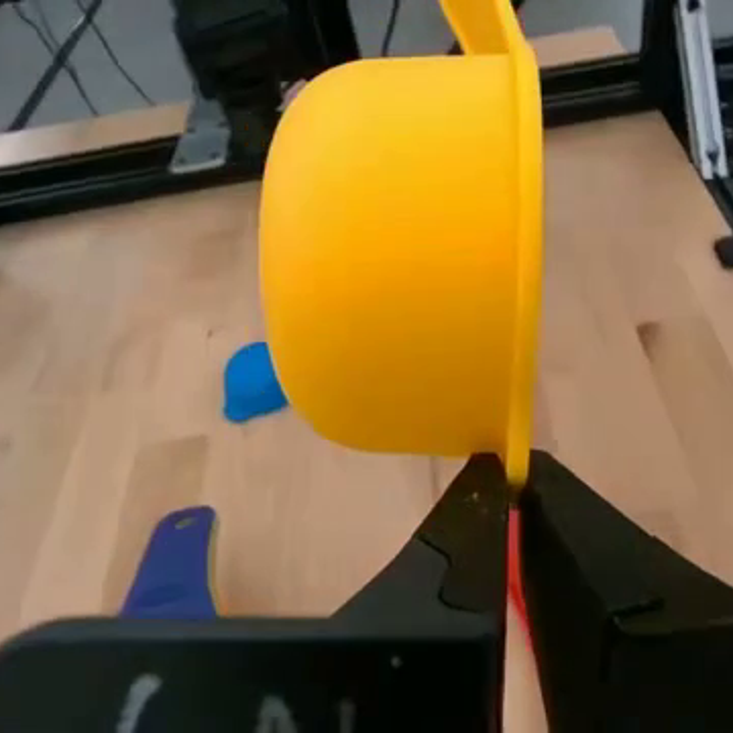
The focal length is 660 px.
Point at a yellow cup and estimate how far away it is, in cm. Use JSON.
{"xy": [402, 265], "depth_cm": 9.2}
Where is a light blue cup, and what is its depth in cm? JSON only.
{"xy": [255, 381], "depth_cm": 41.9}
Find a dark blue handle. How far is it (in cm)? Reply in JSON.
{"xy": [170, 565], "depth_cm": 30.1}
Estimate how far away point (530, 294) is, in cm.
8.9
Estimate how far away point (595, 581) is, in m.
0.06
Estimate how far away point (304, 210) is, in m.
0.09
